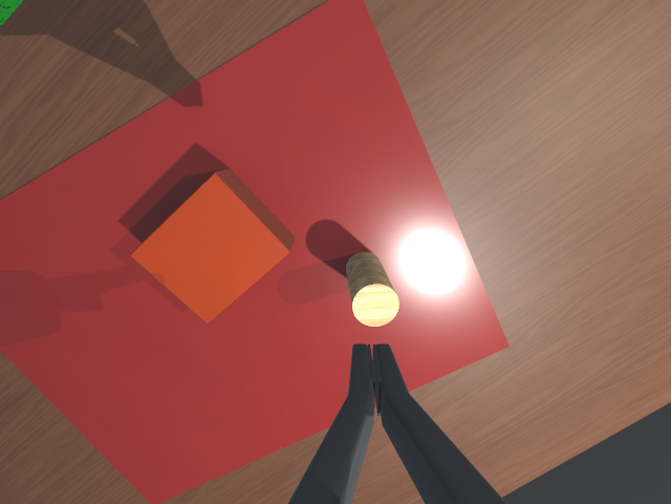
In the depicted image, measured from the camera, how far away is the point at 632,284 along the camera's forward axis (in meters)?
0.32

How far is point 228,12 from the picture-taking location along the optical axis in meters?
0.24

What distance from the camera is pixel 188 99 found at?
255 millimetres

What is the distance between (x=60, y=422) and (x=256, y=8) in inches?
16.52

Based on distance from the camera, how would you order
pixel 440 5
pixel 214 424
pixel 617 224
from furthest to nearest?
pixel 214 424 → pixel 617 224 → pixel 440 5

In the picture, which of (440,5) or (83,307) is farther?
(83,307)

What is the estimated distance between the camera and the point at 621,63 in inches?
10.19

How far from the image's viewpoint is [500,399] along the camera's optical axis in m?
0.35

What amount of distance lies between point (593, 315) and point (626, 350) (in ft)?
0.19

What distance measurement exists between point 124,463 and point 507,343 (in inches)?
16.20

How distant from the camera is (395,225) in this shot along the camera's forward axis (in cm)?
28.9

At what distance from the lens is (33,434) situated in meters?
0.34

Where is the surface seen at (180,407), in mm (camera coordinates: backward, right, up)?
(-338, -154, -155)

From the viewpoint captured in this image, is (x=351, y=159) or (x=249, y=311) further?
(x=249, y=311)

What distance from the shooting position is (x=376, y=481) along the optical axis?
14.91 inches

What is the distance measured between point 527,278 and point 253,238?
246 millimetres

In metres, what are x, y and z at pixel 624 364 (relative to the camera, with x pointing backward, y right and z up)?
(-0.342, 0.291, -0.113)
